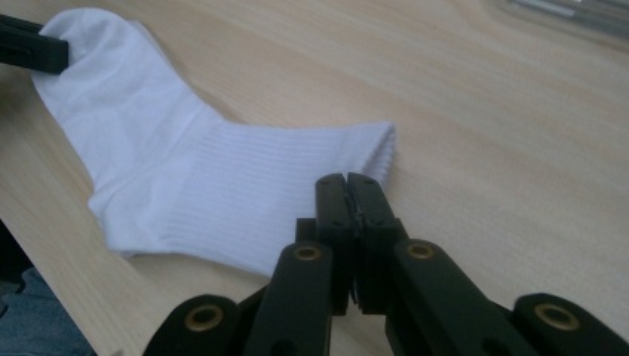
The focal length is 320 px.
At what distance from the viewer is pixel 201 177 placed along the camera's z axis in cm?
17.0

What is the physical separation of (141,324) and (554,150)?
21.0 centimetres

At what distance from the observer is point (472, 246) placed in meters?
0.134

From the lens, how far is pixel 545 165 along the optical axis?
137 mm

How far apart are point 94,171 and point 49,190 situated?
4.1 cm

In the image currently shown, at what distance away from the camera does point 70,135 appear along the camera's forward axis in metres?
0.207

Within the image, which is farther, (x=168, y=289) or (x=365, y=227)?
(x=168, y=289)

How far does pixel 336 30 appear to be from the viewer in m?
0.187

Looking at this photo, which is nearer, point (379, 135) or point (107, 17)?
point (379, 135)

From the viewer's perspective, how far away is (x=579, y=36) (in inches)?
5.90

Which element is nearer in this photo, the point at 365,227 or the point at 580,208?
the point at 365,227

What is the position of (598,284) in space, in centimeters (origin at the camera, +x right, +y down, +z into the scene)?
(10.7, 4.0, 12.0)

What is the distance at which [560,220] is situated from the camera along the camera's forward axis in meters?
0.129

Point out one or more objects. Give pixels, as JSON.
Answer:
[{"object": "ribbed cuff", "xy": [327, 168]}]

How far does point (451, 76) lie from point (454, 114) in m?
0.022

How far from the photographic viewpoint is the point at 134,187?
0.574ft

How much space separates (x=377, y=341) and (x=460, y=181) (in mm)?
78

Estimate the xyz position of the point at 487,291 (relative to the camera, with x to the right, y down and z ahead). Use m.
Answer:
(0.069, 0.045, 0.128)
